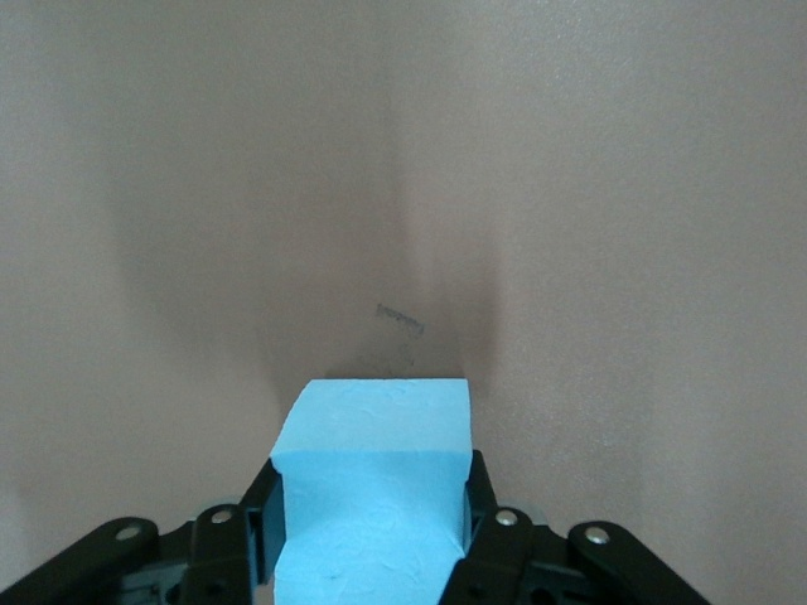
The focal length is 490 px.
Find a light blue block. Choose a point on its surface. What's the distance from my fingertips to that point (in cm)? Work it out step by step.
Where the fingertips would meet: at (376, 492), depth ≈ 16.4 cm
Light blue block: at (371, 454), depth ≈ 13.3 cm
Forward = object depth − fingertip depth = 13.3 − 16.4 = -3.1 cm
Right of the fingertips ≈ 0.0 cm
Down from the fingertips ≈ -2.2 cm
Distance = √(forward² + right² + down²) = √((-3.1)² + 0.0² + (-2.2)²) = 3.8 cm
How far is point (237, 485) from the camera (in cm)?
20.4
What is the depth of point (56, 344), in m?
0.20
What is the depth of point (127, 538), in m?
0.10
